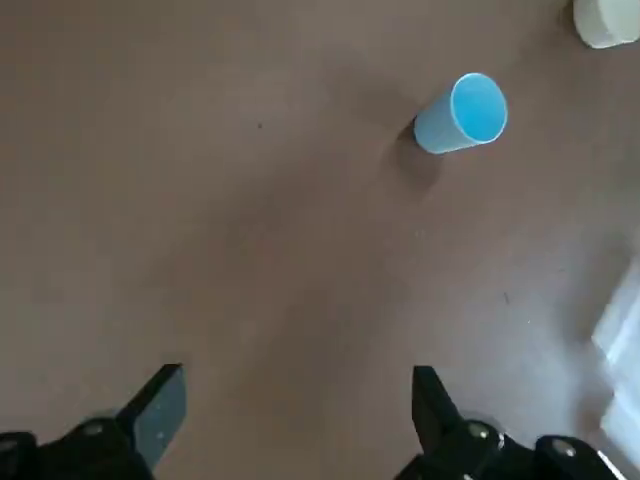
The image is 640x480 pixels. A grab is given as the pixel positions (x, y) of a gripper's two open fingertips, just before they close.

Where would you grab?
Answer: [[446, 78], [474, 154]]

